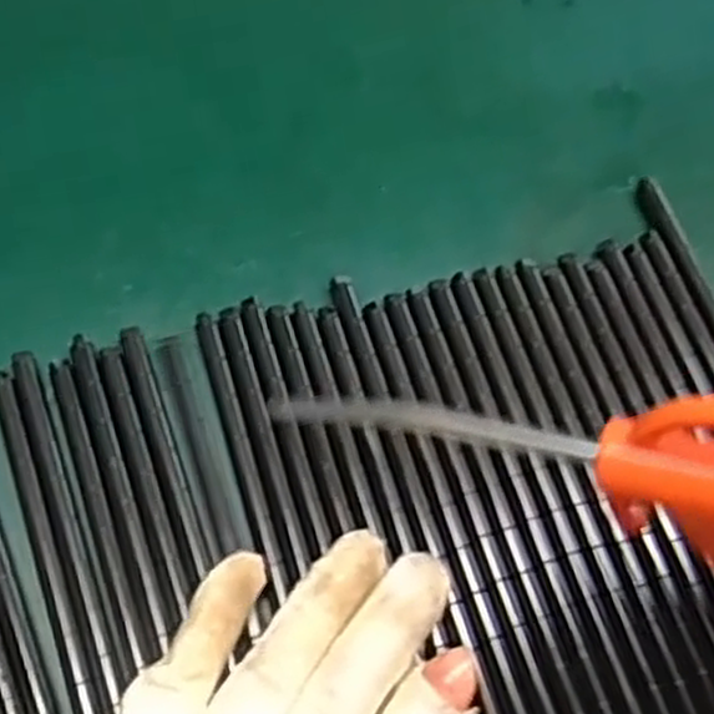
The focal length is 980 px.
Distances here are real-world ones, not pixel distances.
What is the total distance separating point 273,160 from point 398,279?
0.232 ft

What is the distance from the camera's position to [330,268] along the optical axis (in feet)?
1.124

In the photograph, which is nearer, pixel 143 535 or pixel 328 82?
pixel 143 535

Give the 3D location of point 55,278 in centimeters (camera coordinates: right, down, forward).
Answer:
(-10.3, -2.7, 33.6)

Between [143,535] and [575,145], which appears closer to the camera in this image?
[143,535]

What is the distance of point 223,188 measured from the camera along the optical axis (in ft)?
1.178

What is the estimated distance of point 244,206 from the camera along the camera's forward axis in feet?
1.168

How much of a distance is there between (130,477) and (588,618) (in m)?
0.145

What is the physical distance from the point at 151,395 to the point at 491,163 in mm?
154

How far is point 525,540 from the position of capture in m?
0.302

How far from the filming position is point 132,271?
1.111 ft

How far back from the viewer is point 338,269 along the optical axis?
1.124 ft

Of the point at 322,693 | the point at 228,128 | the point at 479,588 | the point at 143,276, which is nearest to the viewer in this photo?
the point at 322,693

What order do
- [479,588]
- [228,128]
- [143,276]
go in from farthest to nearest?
[228,128]
[143,276]
[479,588]

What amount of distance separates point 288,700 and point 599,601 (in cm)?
9.8

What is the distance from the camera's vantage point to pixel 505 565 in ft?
0.978

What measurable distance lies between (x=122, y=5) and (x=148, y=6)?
1.1 cm

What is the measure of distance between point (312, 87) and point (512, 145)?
0.082m

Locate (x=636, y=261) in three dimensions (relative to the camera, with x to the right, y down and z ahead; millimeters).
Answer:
(99, -35, 347)

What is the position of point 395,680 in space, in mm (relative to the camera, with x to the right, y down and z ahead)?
(11, 88, 272)

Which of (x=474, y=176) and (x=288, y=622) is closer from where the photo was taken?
(x=288, y=622)

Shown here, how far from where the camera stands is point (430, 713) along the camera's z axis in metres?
0.264

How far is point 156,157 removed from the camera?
1.190 feet
